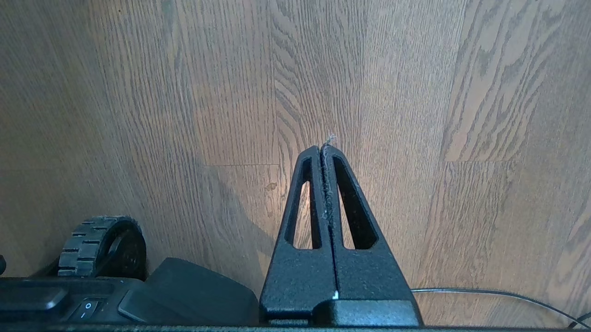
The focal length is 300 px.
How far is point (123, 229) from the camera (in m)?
0.479
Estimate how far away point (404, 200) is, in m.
0.484
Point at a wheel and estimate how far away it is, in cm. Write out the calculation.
Location: (103, 251)
Opposite edges: (65, 244), (145, 248)
Apparent size = sqrt((145 - 65)^2 + (248 - 244)^2) = 80 px
Physical size ≈ 11.9 cm
Depth = focal length * physical size / apparent size = 300 * 11.9 / 80 = 44.6 cm
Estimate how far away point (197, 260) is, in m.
0.558
